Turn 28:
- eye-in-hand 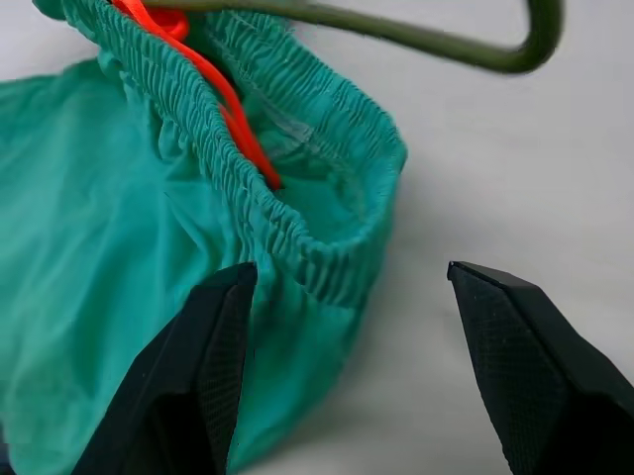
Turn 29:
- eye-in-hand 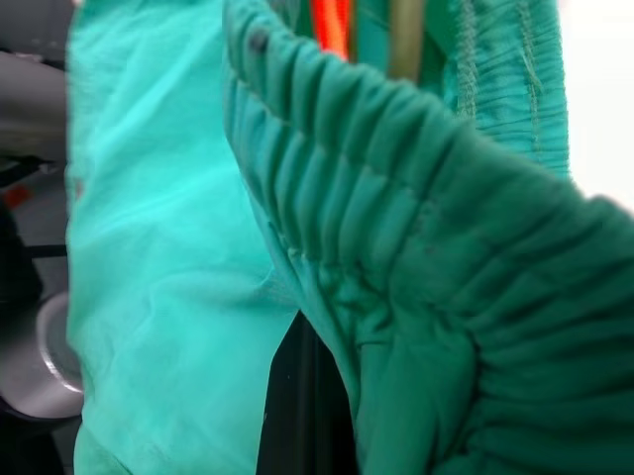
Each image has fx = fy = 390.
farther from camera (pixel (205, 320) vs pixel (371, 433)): pixel (205, 320)
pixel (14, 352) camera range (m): 0.262
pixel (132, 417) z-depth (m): 0.115
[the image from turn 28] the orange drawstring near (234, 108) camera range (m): 0.139
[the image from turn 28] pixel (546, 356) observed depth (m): 0.063
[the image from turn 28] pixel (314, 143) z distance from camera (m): 0.141
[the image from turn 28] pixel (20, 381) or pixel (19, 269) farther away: pixel (19, 269)
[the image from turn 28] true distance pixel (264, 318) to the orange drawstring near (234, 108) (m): 0.077
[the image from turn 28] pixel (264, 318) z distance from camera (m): 0.106
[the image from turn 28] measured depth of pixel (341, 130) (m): 0.134
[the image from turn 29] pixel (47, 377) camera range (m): 0.261
